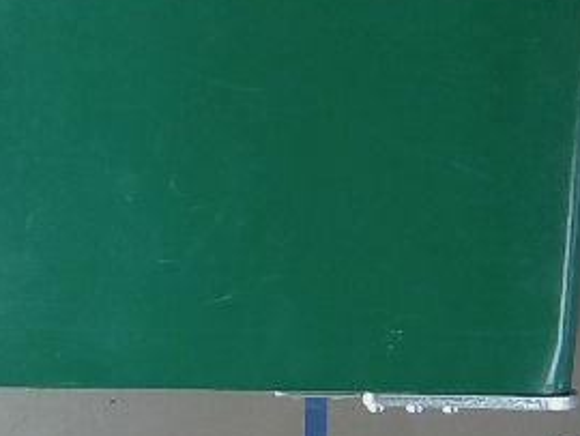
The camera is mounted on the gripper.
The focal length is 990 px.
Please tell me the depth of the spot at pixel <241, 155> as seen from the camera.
37 cm
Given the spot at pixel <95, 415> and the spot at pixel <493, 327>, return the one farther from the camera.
The spot at pixel <95, 415>
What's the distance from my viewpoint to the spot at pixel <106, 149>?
37 cm
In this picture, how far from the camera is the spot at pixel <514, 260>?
38 cm
